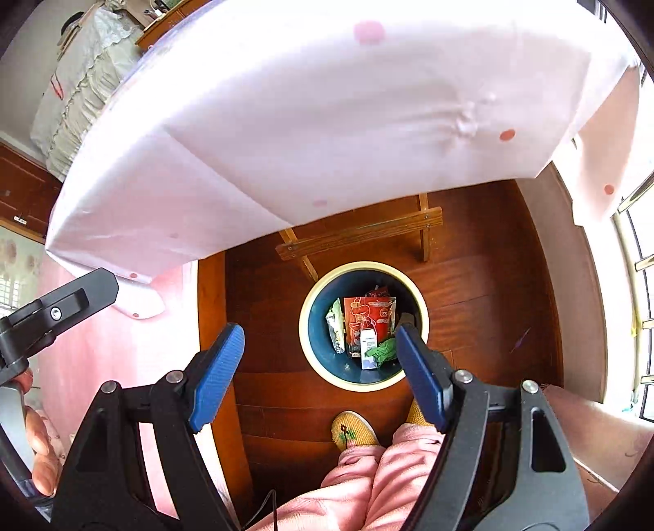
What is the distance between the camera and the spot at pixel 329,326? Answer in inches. 23.0 inches.
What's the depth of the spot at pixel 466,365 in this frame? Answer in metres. 0.565 metres.
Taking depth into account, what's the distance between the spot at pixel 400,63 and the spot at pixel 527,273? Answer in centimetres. 77.3 centimetres.
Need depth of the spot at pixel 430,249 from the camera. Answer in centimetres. 68.7 centimetres.
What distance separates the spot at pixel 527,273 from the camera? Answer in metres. 0.557 metres.
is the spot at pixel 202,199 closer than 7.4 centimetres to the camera No.
